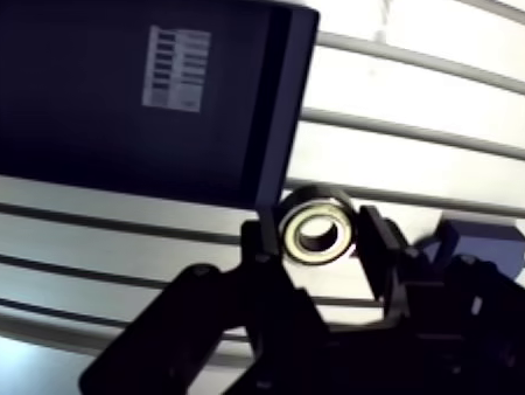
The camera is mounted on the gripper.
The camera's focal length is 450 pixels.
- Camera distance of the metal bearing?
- 17.1cm
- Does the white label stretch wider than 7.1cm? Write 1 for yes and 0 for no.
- 0
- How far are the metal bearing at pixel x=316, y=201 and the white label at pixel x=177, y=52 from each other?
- 13.7cm
